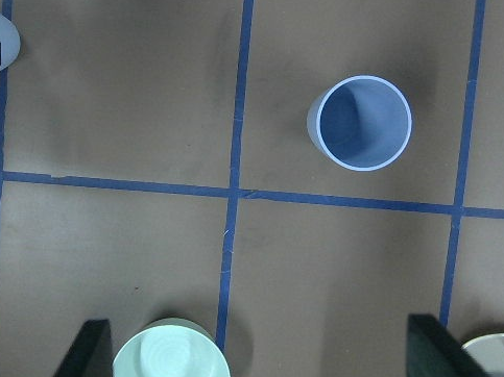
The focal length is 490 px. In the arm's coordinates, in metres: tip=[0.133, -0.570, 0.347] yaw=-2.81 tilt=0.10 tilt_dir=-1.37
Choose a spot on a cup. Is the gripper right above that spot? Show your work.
Cup: pixel (360, 121)
Spot straight below the gripper: (229, 204)
Error right in the image ≈ 0.135 m
Error up in the image ≈ 0.082 m
Image right, in the arm's axes = (cos(yaw), sin(yaw)) = (cos(-2.81), sin(-2.81)) = (-0.946, -0.326)
Image up, in the arm's axes = (-sin(yaw), cos(yaw)) = (0.326, -0.946)
Move = error right × image right + error up × image up = 0.135 × (-0.946, -0.326) + 0.082 × (0.326, -0.946) = (-0.101, -0.122) m
Target = tip + move = (0.133, -0.570) + (-0.101, -0.122) = (0.032, -0.692) m
Length of the move = √((-0.101)² + (-0.122)²) = 0.158 m
Lined up (within 0.02 m)? 0.158 ≥ 0.02, so no
